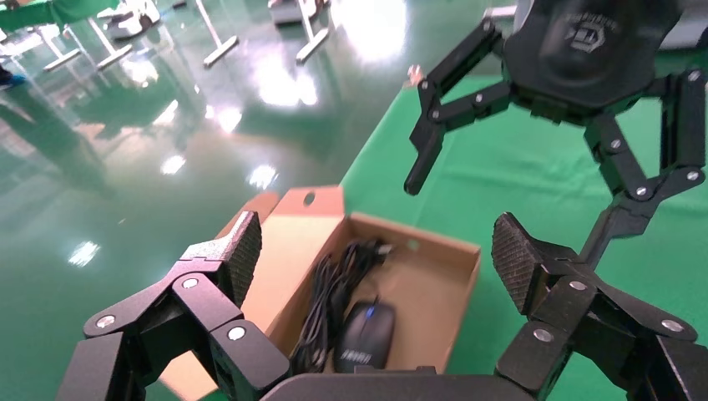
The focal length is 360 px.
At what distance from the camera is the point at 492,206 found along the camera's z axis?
0.520 m

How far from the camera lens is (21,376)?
0.512 metres

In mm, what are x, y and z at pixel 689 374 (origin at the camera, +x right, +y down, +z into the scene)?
(72, 37, 78)

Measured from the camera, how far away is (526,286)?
0.409 ft

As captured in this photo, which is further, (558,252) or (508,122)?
(508,122)

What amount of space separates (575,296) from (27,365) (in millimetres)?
706

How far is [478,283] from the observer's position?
0.441 meters

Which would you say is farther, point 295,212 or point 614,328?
point 295,212

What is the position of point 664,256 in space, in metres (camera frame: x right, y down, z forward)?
(0.361, 0.060, 0.420)

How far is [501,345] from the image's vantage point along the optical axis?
15.29 inches

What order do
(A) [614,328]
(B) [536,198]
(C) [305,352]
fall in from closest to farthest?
(A) [614,328] → (C) [305,352] → (B) [536,198]

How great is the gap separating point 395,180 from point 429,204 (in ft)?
0.252

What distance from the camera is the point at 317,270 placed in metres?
0.446

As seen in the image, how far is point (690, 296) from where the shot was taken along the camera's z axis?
1.264ft

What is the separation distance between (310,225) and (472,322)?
0.249m

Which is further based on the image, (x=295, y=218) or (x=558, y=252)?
(x=295, y=218)

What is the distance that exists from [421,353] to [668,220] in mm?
354

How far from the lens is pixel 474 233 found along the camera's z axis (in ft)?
1.624

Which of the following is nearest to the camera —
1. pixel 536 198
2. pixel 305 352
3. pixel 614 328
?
pixel 614 328

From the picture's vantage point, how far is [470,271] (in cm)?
44.2

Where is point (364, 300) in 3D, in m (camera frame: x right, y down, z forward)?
(0.011, 0.114, 0.433)

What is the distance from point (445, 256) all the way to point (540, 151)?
0.860 feet

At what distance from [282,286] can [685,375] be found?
409 mm
